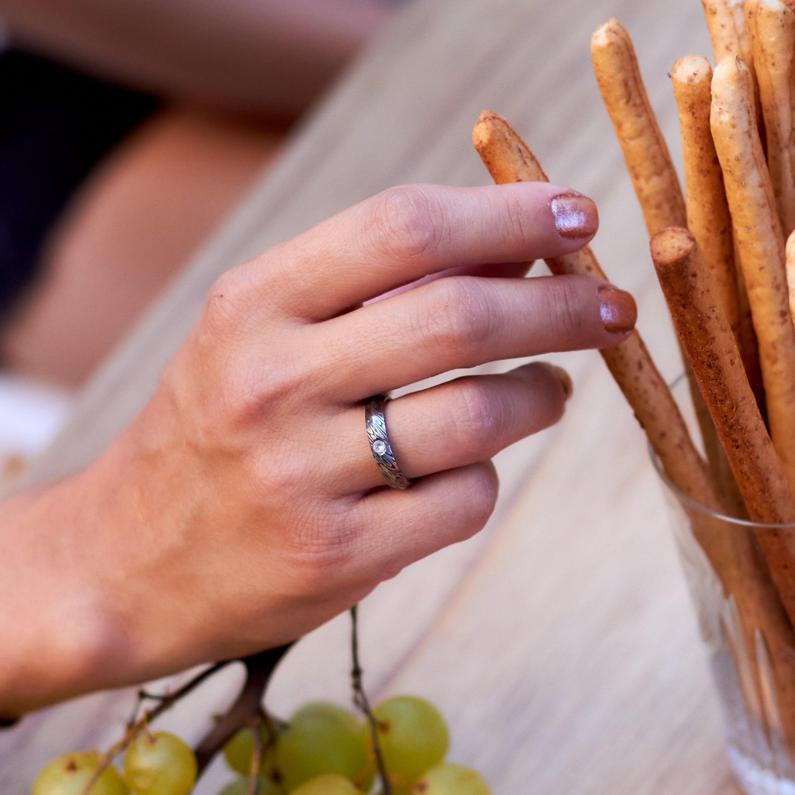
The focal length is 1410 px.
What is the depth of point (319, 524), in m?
0.297
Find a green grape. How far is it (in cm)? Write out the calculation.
Pixel: (324, 746)
Endpoints: (276, 745), (370, 747)
Span in pixels = √((370 − 276)² + (747 − 745)²) = 94 px
Physical span ≈ 2.2 cm
Distance from the camera = focal length × physical span ÷ span in pixels = 1410 × 2.2 ÷ 94 = 33.0 cm
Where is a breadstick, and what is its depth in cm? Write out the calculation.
Pixel: (646, 174)
Endpoints: (610, 23), (730, 492)
Span in pixels = √((730 − 610)² + (492 − 23)²) = 484 px
Physical span ≈ 9.8 cm
Distance from the camera = focal length × physical span ÷ span in pixels = 1410 × 9.8 ÷ 484 = 28.5 cm
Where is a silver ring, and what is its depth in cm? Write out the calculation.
Pixel: (382, 443)
Endpoints: (370, 398), (396, 488)
Span in pixels = √((396 − 370)² + (488 − 398)²) = 94 px
Physical span ≈ 1.9 cm
Distance from the camera = focal length × physical span ÷ span in pixels = 1410 × 1.9 ÷ 94 = 28.5 cm
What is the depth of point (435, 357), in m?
0.280
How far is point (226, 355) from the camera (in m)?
0.300
